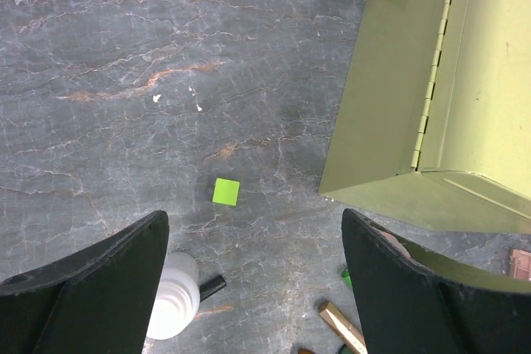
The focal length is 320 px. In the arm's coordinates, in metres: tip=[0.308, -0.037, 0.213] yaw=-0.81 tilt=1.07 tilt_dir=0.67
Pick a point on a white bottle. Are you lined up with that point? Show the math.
White bottle: at (175, 306)
Going straight down, the gripper lands at: (224, 228)
Gap right in the picture ≈ -0.038 m
Gap up in the picture ≈ -0.050 m
Picture right, in the arm's axes = (cos(yaw), sin(yaw)) = (cos(-0.81), sin(-0.81)) = (0.689, -0.724)
Picture up, in the arm's axes = (-sin(yaw), cos(yaw)) = (0.724, 0.689)
Move = gap right * picture right + gap up * picture up = -0.038 * (0.689, -0.724) + (-0.050) * (0.724, 0.689) = (-0.062, -0.007) m
Target = tip + move = (0.308, -0.037) + (-0.062, -0.007) = (0.246, -0.044) m
Length of the move = sqrt((-0.062)^2 + (-0.007)^2) = 0.062 m
Lined up (within 0.02 m)? 0.062 >= 0.02, so no
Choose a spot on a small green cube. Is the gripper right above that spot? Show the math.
Small green cube: at (228, 187)
Going straight down, the gripper lands at: (224, 228)
Gap right in the picture ≈ 0.001 m
Gap up in the picture ≈ 0.040 m
Picture right, in the arm's axes = (cos(yaw), sin(yaw)) = (cos(-0.81), sin(-0.81)) = (0.689, -0.724)
Picture up, in the arm's axes = (-sin(yaw), cos(yaw)) = (0.724, 0.689)
Move = gap right * picture right + gap up * picture up = 0.001 * (0.689, -0.724) + 0.040 * (0.724, 0.689) = (0.030, 0.027) m
Target = tip + move = (0.308, -0.037) + (0.030, 0.027) = (0.338, -0.010) m
Length of the move = sqrt(0.030^2 + 0.027^2) = 0.040 m
Lined up (within 0.02 m)? 0.040 >= 0.02, so no
